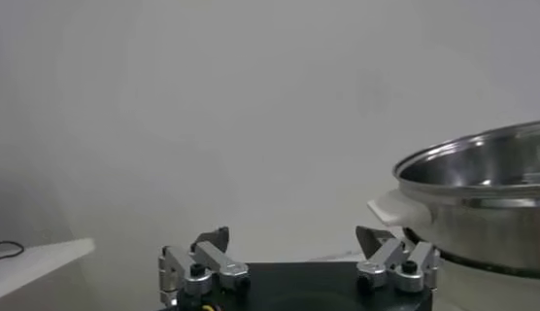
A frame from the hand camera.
Operator: I need the actual distance from the point at column 336, row 134 to the point at column 57, row 227, not the on-screen one. Give it in centimeters. Just the number.
Robot: 67.3
Operator: If you stretched a string from the point at column 21, row 81 straight to the point at column 91, row 205, how long would it be, in centimeters? Just the number.
Robot: 31.2
Operator: What's the as-the-crow-flies distance from the point at column 50, row 39 to the point at column 228, row 108, in centimeters? Just the number.
Robot: 41.5
Operator: Work out how far the point at column 36, row 120 is from the camera's viewpoint. Give it in centimeters. Just the number.
Robot: 71.8
